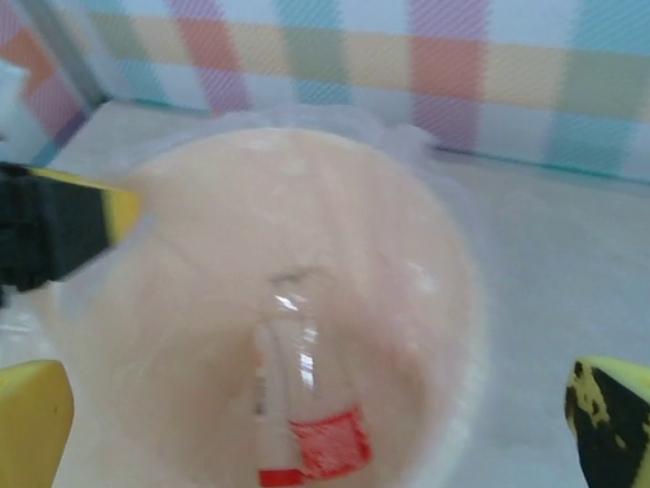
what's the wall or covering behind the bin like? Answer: it has a checked pattern in pastel colours like pink, blue, orange and green on white.
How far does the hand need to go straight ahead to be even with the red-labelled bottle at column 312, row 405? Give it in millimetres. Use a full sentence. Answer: The gripper's remaining advance to be level with the red-labelled bottle at column 312, row 405 is 224 millimeters.
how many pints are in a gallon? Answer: 8 pints
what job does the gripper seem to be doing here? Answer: picking up or dropping rubbish at a bin
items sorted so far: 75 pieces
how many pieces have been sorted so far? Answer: 75 pieces have been sorted so far.
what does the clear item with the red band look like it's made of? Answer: clear plastic
